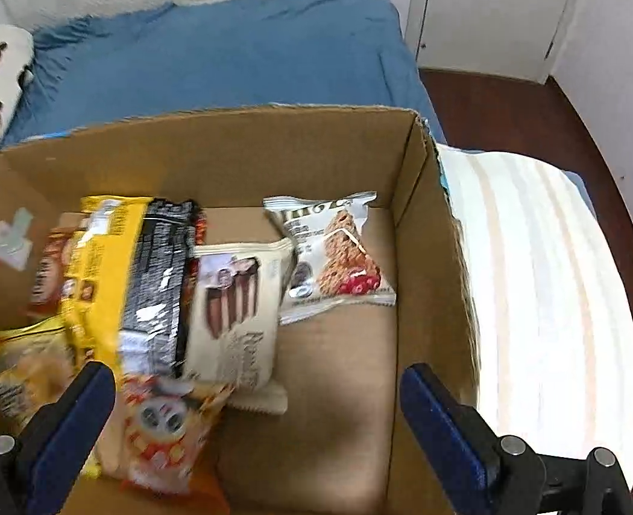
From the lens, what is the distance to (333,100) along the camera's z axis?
836 mm

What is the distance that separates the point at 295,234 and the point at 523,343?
19.7 cm

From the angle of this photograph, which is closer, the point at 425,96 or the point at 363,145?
the point at 363,145

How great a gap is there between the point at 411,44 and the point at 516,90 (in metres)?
0.642

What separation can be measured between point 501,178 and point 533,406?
0.203 meters

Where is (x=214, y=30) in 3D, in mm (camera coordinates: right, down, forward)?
(-301, -738, 1008)

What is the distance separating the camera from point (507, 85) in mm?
1665

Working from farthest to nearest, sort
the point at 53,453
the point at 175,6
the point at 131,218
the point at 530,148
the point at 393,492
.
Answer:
the point at 530,148 > the point at 175,6 > the point at 131,218 > the point at 393,492 > the point at 53,453

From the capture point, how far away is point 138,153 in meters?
0.242

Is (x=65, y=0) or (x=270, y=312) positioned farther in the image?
(x=65, y=0)

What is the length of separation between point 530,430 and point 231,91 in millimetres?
929

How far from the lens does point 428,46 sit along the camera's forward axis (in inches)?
60.95

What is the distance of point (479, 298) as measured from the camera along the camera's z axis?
10.65 inches

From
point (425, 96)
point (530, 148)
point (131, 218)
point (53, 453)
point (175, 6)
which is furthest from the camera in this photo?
point (530, 148)

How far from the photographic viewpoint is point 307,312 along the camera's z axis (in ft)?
0.859

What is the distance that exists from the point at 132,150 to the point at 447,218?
0.215 metres

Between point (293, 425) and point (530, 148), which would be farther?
point (530, 148)

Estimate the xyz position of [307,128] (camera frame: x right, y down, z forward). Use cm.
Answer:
(-0.4, -8.2, 22.6)

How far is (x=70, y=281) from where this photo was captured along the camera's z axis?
23.6cm

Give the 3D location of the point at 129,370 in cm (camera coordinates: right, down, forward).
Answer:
(-13.3, 8.3, 23.6)

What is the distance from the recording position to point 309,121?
0.726 feet

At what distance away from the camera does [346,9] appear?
1027 millimetres

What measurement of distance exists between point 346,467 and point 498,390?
0.404ft
